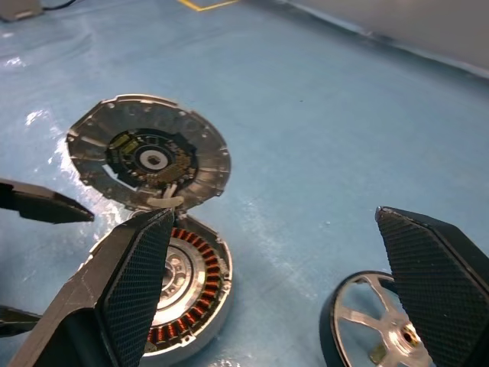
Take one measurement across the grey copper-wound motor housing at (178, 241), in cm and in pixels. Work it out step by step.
Physical size ≈ 14.3 cm
Edges: (129, 95), (211, 338)
Apparent size = √((211 − 129)² + (338 − 95)²) = 256 px
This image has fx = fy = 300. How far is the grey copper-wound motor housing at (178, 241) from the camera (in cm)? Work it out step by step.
Distance from the camera = focal length × physical size ÷ apparent size = 300 × 14.3 ÷ 256 = 16.8 cm
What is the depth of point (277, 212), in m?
0.26
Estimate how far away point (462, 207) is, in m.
0.27
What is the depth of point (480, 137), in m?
0.34
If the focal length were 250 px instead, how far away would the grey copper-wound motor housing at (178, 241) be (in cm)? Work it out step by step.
Distance from the camera = focal length × physical size ÷ apparent size = 250 × 14.3 ÷ 256 = 14.0 cm
